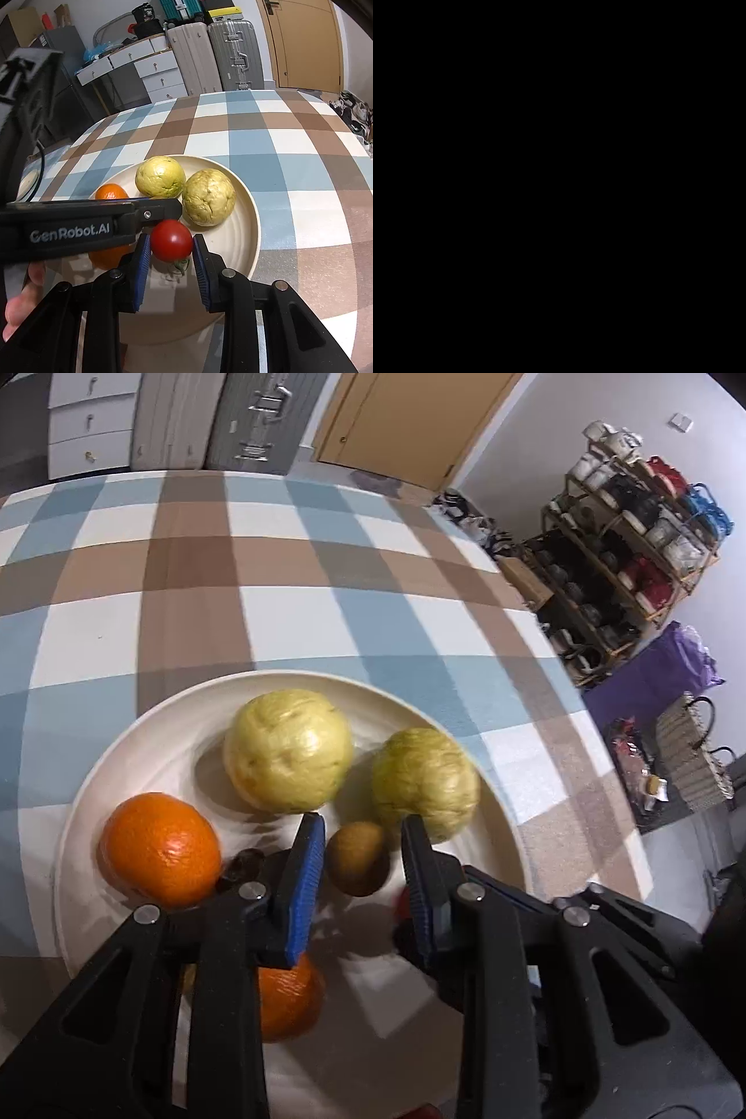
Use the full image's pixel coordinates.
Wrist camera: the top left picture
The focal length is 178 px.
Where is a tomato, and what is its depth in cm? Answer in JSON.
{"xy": [171, 240], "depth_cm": 10.9}
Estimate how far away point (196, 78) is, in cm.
120.6
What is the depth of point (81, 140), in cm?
46.6
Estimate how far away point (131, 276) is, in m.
0.075
